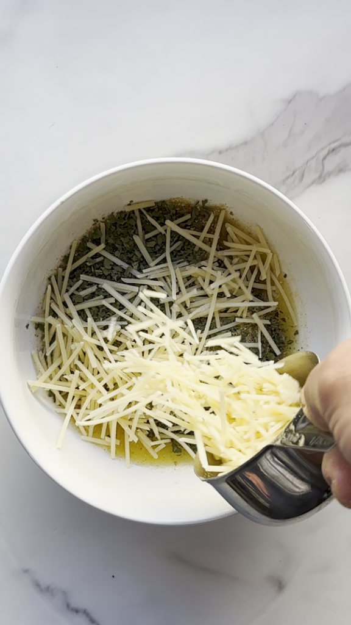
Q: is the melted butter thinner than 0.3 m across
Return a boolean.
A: True
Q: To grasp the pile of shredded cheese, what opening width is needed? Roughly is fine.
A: Around 0.12 m
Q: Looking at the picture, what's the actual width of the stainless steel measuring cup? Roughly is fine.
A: Around 0.07 m
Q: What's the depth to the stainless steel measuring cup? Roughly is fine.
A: Around 0.33 m
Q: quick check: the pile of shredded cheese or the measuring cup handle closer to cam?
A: The measuring cup handle
